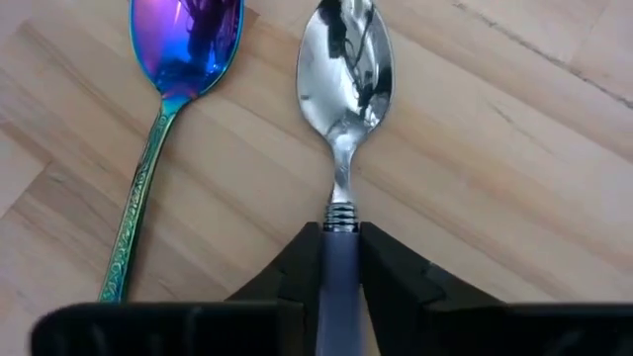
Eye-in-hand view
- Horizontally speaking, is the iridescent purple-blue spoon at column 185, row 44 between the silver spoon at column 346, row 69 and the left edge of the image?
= yes
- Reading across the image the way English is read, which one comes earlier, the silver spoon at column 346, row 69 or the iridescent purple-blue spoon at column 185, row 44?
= the iridescent purple-blue spoon
